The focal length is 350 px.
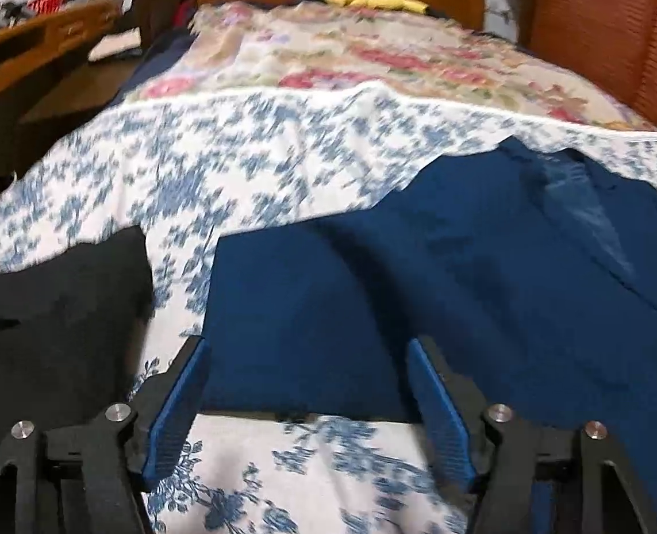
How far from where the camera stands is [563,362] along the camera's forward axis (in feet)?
0.575

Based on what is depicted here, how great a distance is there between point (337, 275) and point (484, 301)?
9.4cm

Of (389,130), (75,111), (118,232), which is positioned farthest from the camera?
(75,111)

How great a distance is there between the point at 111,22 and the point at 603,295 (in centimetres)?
189.5

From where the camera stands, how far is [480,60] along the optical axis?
912mm

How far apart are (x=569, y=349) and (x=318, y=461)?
0.163 m

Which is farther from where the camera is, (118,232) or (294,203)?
(294,203)

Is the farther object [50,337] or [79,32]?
[79,32]

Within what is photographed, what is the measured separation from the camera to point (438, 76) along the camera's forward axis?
67.9cm

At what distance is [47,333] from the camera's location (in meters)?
0.136

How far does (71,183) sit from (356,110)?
0.372m

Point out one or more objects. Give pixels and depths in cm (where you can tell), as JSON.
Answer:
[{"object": "floral quilt", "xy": [375, 58], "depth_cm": 75.0}, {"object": "blue-flowered sheet", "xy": [260, 168], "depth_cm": 33.3}, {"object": "blazer", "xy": [490, 283], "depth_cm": 21.6}, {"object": "black garment", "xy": [1, 329]}]

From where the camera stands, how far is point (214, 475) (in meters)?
0.141

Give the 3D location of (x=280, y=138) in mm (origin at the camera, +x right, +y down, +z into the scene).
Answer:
(-53, -143, 377)

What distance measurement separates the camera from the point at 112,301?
16.9 cm

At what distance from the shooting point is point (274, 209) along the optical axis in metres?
0.289

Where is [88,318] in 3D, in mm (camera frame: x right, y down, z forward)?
(-123, 28, 152)

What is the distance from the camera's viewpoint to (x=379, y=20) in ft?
3.651
